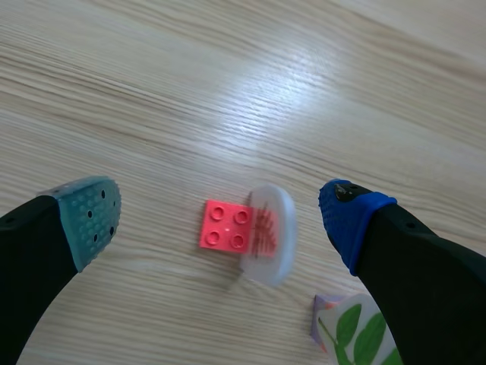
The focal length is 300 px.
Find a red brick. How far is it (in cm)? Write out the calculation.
Location: (225, 226)
Endpoints: (222, 251), (229, 203)
Apparent size = sqrt((229 - 222)^2 + (251 - 203)^2) = 49 px
Actual size ≈ 3.4 cm
Distance from the camera = focal length * actual size / apparent size = 300 * 3.4 / 49 = 20.8 cm
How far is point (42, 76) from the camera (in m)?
0.210
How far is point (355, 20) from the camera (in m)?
0.276
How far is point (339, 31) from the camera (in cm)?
27.0
